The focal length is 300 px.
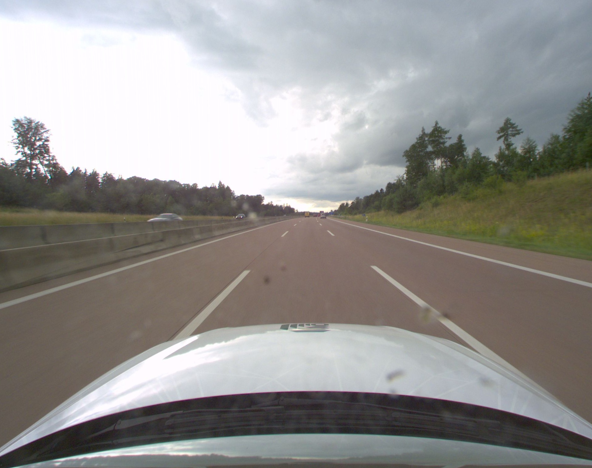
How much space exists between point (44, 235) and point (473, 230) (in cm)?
2275

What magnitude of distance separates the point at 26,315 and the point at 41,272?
9.97ft

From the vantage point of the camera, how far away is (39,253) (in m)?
7.34

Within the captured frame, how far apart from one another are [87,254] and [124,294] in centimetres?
404

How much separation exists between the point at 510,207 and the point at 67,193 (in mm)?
79065

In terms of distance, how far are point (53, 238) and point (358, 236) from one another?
49.3 feet

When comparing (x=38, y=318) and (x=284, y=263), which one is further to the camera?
(x=284, y=263)

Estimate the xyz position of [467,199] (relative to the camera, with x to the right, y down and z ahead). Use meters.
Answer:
(17.37, -3.52, 29.54)

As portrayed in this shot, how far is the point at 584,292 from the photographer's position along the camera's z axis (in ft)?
17.8

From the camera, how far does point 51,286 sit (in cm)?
661

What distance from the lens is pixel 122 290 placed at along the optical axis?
624 centimetres

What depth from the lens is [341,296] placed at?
550 centimetres

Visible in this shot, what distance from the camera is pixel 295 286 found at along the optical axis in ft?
20.6

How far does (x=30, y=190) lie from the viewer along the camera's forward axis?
2247 inches

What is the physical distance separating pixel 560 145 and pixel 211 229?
3597cm

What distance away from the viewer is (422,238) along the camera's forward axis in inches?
665

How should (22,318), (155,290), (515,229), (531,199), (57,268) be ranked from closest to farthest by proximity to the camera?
(22,318) < (155,290) < (57,268) < (515,229) < (531,199)

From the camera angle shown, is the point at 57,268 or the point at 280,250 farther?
the point at 280,250

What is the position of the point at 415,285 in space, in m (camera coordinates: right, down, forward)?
(2.46, 1.03, 6.18)

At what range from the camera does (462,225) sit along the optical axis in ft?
77.5

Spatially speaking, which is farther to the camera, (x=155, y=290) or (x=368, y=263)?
(x=368, y=263)

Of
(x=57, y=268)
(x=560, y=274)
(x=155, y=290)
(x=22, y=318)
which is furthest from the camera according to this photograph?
(x=57, y=268)

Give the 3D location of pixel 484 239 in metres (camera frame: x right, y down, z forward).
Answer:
(9.61, 0.24, 15.03)
